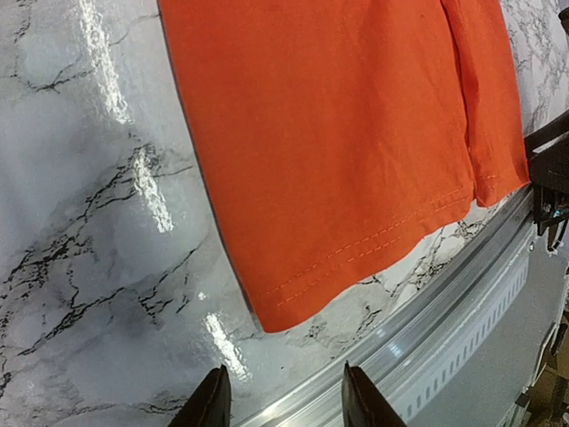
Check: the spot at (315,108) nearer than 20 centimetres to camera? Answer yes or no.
yes
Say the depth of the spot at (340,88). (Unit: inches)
Close to 4.5 inches.
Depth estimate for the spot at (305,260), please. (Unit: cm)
I'd say 12.0 centimetres.
